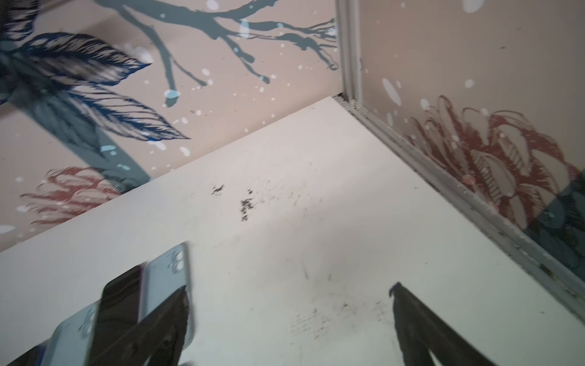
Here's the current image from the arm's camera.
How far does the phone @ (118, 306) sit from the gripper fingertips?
around 14.7 in
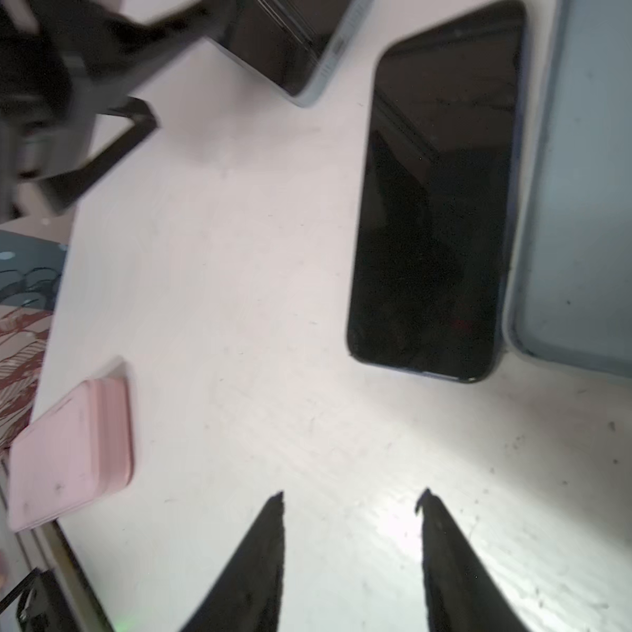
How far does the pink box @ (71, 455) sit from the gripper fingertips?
around 11.9 in
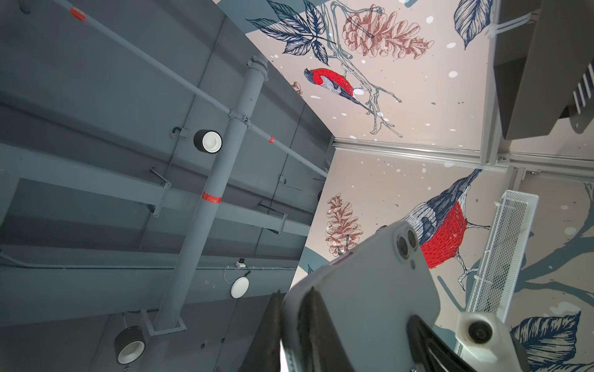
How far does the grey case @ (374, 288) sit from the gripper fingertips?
around 2.2 in
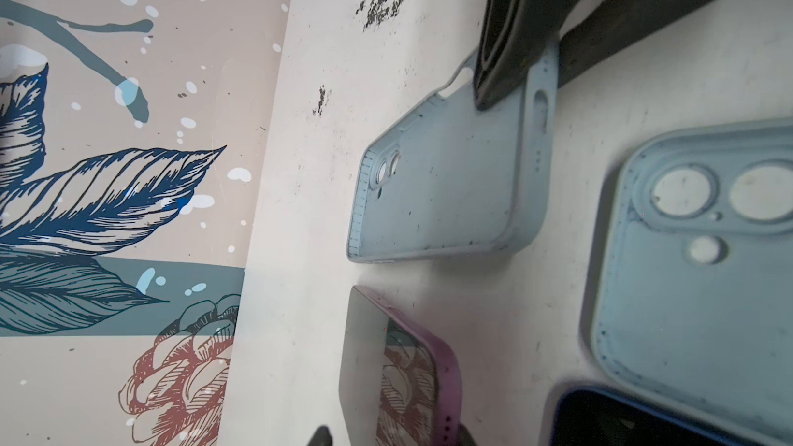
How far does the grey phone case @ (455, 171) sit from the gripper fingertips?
around 3.7 in
